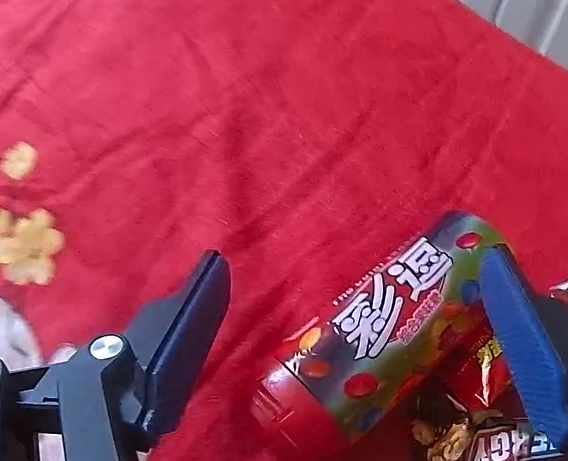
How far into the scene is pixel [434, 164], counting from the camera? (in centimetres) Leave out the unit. 16.6
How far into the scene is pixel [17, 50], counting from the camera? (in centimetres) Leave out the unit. 20.0
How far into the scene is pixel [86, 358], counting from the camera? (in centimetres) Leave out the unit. 8.0
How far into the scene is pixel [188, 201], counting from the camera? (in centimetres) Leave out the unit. 15.8
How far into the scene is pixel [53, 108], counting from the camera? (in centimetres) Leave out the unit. 17.9
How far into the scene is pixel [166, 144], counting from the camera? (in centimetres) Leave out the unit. 16.9
